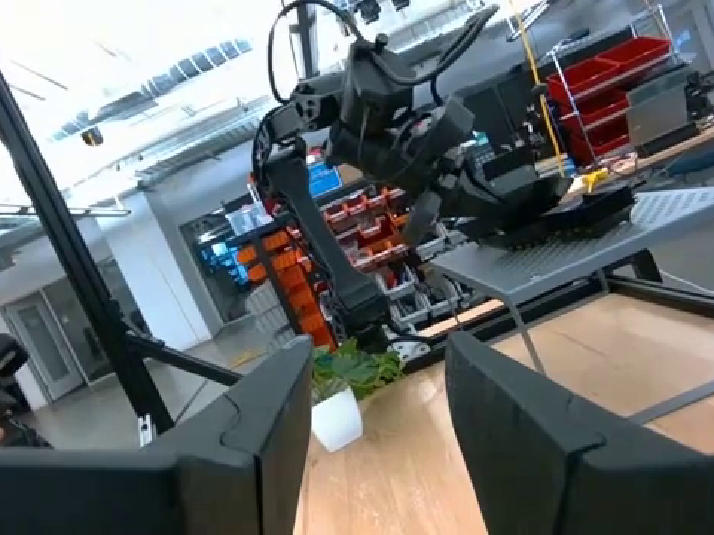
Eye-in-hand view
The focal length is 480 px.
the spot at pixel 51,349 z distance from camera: 4.49 m
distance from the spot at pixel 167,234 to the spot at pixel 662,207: 4.93 m
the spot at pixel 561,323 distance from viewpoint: 0.69 m
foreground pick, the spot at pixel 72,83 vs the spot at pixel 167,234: The spot at pixel 72,83
